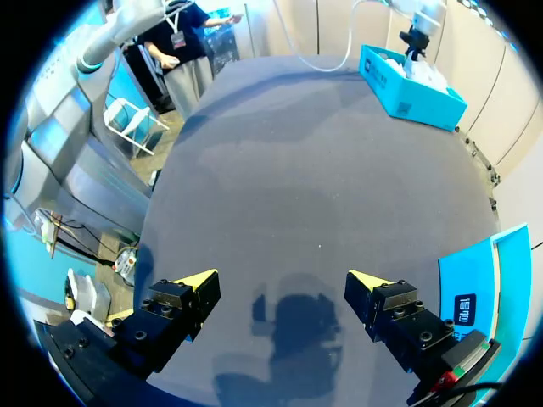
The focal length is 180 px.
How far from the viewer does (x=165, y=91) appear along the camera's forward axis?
5.912 ft

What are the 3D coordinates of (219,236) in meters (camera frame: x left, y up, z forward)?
(0.117, -0.050, 0.307)

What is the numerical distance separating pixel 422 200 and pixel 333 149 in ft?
0.749

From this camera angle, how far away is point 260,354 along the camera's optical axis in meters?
0.215

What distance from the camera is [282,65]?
605mm

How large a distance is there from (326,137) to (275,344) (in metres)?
0.426

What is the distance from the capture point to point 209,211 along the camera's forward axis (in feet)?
1.081

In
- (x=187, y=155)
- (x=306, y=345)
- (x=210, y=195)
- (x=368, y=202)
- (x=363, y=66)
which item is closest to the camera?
(x=306, y=345)

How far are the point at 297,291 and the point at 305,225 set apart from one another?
0.111 meters

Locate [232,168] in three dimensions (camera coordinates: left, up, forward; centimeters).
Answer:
(11.0, 8.7, 36.8)

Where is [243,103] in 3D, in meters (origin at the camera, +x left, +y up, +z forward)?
(0.125, 0.331, 0.480)

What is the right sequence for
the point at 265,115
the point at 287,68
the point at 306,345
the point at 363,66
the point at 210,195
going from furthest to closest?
the point at 287,68, the point at 363,66, the point at 265,115, the point at 210,195, the point at 306,345

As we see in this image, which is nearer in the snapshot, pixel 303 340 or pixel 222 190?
pixel 303 340

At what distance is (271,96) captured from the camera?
482 millimetres

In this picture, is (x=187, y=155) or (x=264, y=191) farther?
(x=187, y=155)

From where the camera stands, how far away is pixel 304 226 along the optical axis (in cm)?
30.0

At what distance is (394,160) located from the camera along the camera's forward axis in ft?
1.123

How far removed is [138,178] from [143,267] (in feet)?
1.761

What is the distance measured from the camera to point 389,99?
0.382 meters

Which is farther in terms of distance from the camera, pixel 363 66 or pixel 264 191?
pixel 363 66

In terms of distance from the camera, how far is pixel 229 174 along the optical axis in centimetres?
36.3

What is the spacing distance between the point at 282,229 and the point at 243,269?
95mm

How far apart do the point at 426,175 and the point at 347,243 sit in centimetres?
27.4
